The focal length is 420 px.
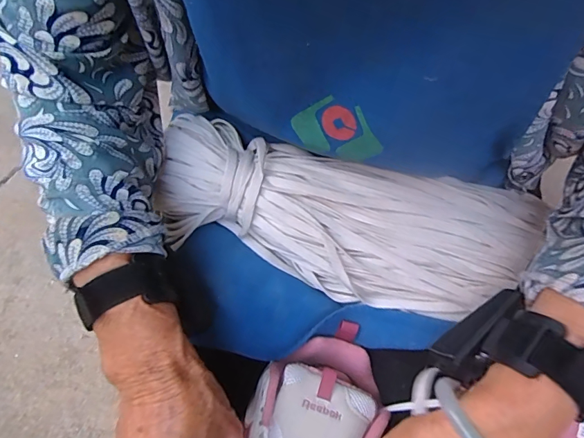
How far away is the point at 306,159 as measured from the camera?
0.355 meters

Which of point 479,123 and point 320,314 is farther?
point 320,314

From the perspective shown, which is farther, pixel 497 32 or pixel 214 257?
pixel 214 257

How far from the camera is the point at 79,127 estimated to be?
26.2 cm

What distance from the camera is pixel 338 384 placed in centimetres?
32.5

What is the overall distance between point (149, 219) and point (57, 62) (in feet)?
0.349

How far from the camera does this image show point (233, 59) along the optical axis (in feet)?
0.844

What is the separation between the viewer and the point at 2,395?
0.689m

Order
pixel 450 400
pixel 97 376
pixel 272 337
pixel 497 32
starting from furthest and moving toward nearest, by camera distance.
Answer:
pixel 97 376
pixel 272 337
pixel 450 400
pixel 497 32

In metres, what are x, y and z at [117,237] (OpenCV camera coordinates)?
(-0.107, 0.011, 0.257)

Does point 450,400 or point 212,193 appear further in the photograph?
point 212,193

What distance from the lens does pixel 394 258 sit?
1.121 ft

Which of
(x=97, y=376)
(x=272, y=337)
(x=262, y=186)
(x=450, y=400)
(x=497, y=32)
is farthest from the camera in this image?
(x=97, y=376)

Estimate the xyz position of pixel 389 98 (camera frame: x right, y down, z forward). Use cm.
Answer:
(5.9, -7.3, 25.2)

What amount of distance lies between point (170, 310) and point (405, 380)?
20.0cm

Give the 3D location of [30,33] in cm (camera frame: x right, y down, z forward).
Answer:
(-15.1, -10.7, 24.1)

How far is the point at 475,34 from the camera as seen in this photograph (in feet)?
0.659

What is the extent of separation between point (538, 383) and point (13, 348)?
0.798m

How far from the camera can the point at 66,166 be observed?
26.1 centimetres

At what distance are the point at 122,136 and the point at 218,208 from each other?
96mm

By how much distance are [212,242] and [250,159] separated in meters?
0.078

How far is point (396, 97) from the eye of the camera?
9.82 inches

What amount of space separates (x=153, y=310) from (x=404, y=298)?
0.670 ft
